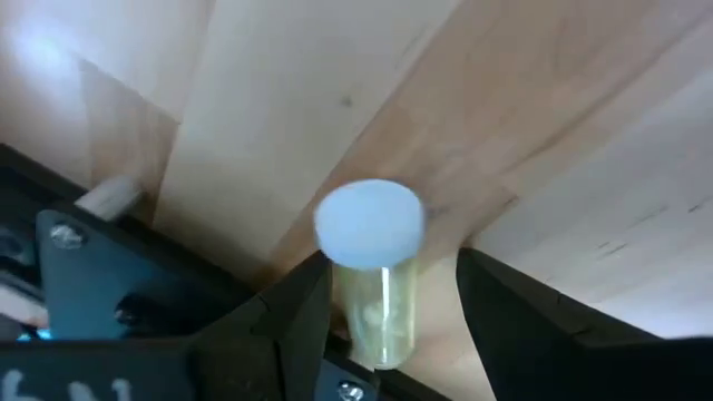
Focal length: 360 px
the small pale-yellow bottle seen at (x=370, y=216) vertical misalignment, end effector frame ... up: 0.7 inches
